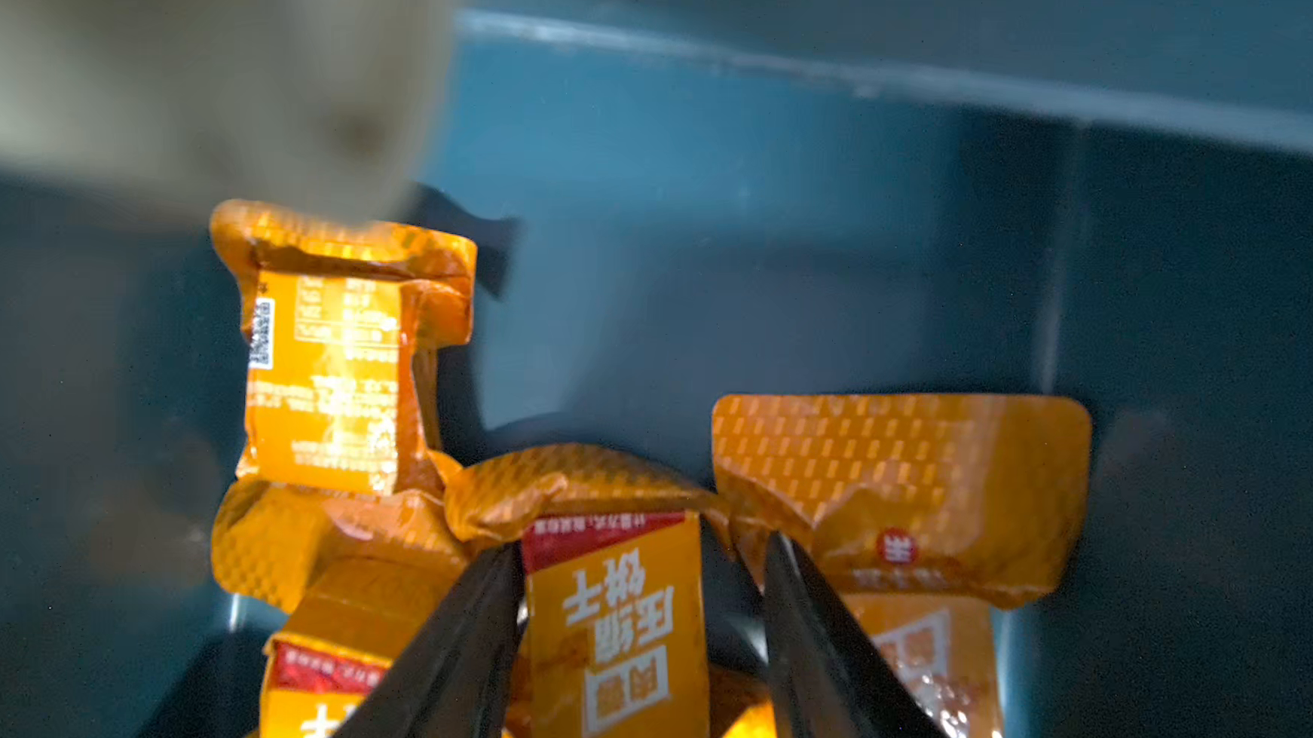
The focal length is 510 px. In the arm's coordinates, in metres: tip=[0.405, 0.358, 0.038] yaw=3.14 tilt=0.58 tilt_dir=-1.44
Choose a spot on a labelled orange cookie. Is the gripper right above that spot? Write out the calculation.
Labelled orange cookie: pixel (618, 630)
Where the gripper would land: (636, 588)
Offset right in the picture ≈ -0.003 m
Offset up in the picture ≈ -0.006 m
Picture right, in the arm's axes = (cos(yaw), sin(yaw)) = (cos(3.14), sin(3.14)) = (-1.000, 0.002)
Picture up, in the arm's axes = (-sin(yaw), cos(yaw)) = (-0.002, -1.000)
Move = offset right · picture right + offset up · picture up = -0.003 · (-1.000, 0.002) + (-0.006) · (-0.002, -1.000) = (0.003, 0.006) m
Goal = tip + move = (0.405, 0.358) + (0.003, 0.006) = (0.408, 0.364) m
Distance to move = √(0.003² + 0.006²) = 0.007 m
Lined up (within 0.02 m)? 0.007 < 0.02, so yes
